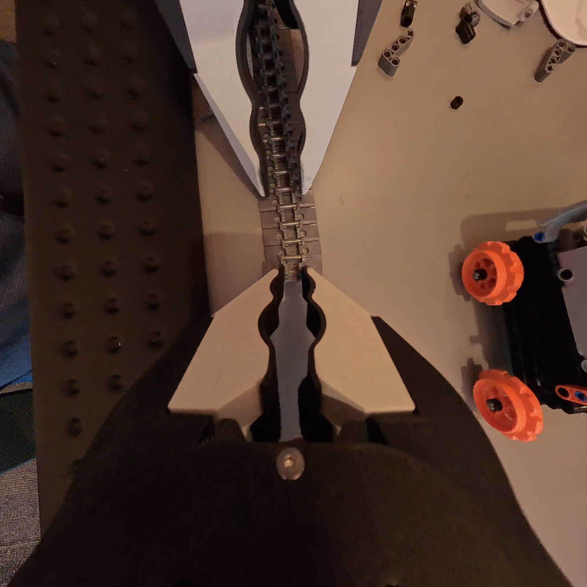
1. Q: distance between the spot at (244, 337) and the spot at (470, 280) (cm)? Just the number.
16.3
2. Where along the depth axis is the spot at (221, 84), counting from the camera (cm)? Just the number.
11.0
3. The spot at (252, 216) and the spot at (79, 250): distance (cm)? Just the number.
10.4
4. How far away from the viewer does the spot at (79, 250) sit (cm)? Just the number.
14.2
